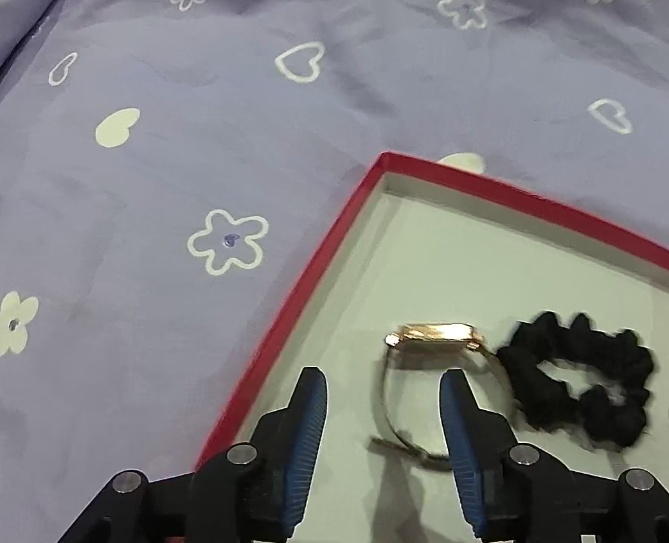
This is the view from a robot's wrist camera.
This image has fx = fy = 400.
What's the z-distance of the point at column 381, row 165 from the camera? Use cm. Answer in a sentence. Looking through the camera, the point at column 381, row 165 is about 21.6 cm away.
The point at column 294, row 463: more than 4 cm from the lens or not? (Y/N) Y.
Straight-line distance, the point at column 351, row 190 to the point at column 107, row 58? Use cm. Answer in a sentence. The point at column 107, row 58 lies at a distance from the point at column 351, row 190 of about 26.8 cm.
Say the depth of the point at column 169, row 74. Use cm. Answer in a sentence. The z-distance from the camera to the point at column 169, row 74 is 26.4 cm.
